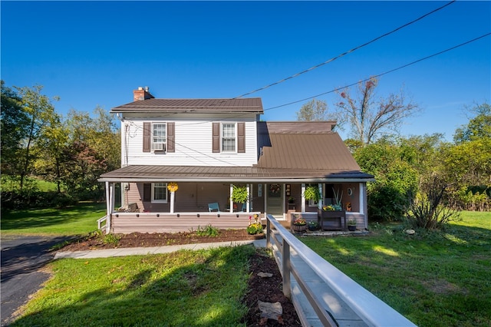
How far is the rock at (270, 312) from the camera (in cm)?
290.9
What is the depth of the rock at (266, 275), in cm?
427.3
